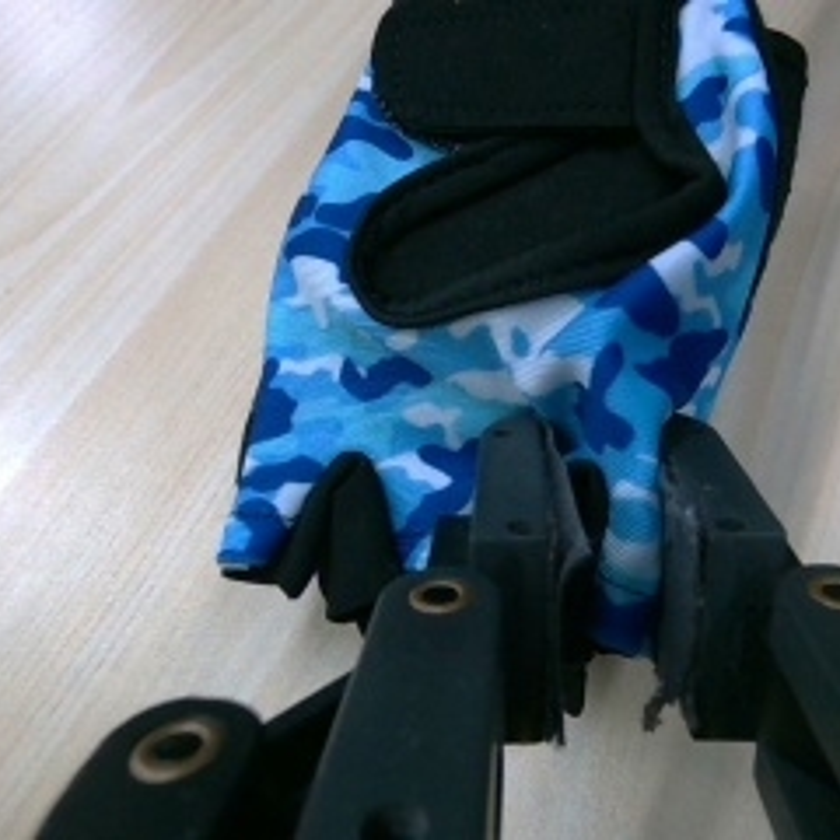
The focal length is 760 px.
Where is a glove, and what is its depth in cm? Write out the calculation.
Location: (530, 236)
Opposite edges: (287, 230), (721, 367)
Span in pixels = sqrt((721 - 287)^2 + (367 - 230)^2) = 455 px
True span: about 5.9 cm
Distance from the camera = focal length * true span / span in pixels = 760 * 5.9 / 455 = 9.9 cm
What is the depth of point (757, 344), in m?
0.149
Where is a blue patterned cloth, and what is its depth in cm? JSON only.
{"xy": [607, 358], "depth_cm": 8.5}
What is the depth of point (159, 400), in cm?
16.8
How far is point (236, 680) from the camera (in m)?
0.134
